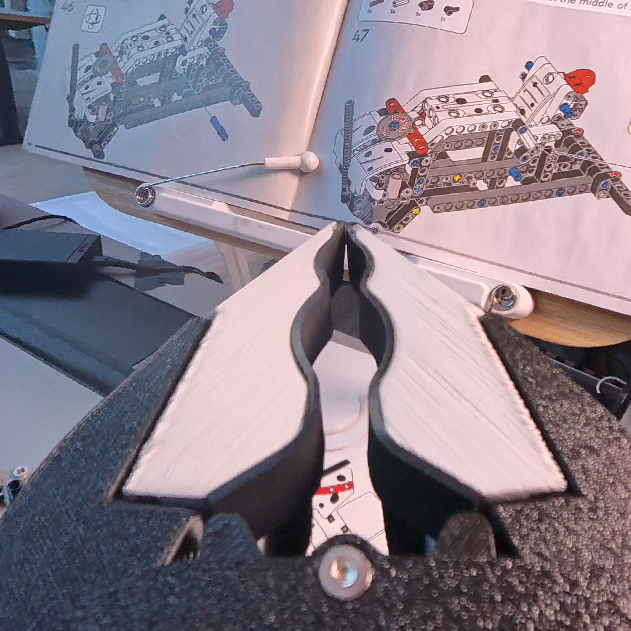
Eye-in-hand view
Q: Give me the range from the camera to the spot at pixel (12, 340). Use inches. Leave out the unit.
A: 15.8
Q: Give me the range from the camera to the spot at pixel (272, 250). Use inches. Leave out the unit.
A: 9.7
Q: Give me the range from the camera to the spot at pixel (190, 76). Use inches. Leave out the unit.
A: 9.7
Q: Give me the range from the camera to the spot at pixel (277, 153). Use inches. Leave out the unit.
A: 9.1
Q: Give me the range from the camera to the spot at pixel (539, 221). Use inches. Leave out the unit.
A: 7.8
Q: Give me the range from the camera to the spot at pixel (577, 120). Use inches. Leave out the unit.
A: 7.5
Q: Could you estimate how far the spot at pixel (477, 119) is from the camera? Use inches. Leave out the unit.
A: 7.9
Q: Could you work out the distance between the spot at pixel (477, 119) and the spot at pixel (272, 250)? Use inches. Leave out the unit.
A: 4.7
